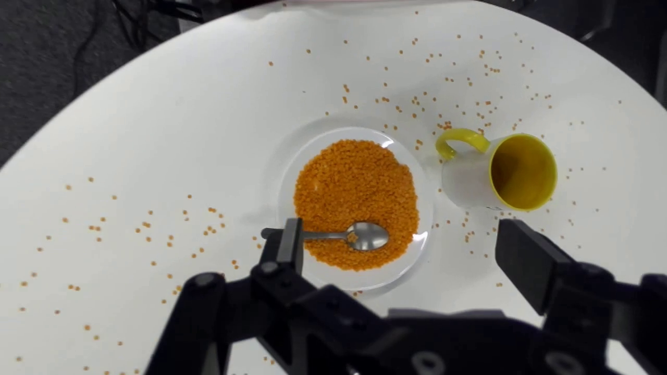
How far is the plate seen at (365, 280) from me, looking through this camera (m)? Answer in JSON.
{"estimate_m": 0.412}
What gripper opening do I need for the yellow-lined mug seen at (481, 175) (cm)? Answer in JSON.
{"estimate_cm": 7.7}
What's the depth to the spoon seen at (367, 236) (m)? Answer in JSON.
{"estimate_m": 0.415}
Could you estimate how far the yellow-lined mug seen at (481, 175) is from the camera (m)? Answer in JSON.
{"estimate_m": 0.372}
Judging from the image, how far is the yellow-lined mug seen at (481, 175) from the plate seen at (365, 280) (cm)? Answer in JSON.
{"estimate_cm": 17.3}
